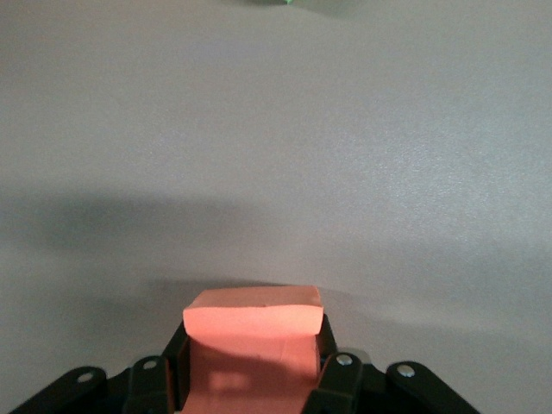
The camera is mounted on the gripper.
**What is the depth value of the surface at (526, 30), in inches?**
7.2 inches, roughly.

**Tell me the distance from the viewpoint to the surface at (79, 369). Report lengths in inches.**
4.2 inches.

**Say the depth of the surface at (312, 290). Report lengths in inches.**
About 7.0 inches from the camera.

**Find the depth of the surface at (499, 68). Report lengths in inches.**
7.3 inches.

